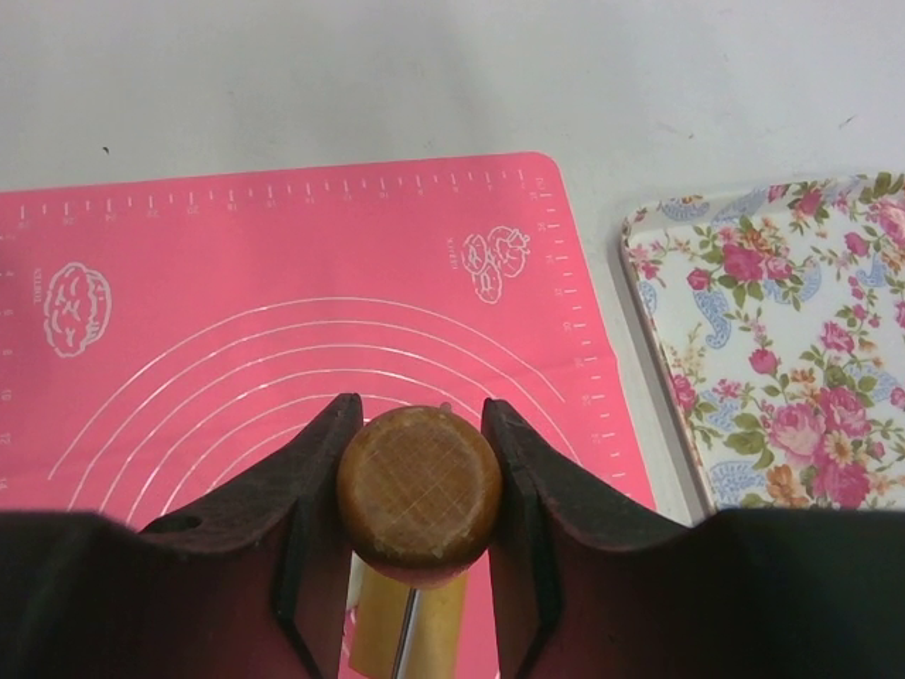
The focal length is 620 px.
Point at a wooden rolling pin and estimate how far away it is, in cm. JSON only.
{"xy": [417, 473], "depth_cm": 9.6}
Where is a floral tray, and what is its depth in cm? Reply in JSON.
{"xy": [850, 378], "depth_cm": 32.7}
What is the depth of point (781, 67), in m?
0.403
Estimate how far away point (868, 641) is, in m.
0.029
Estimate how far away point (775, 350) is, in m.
0.326
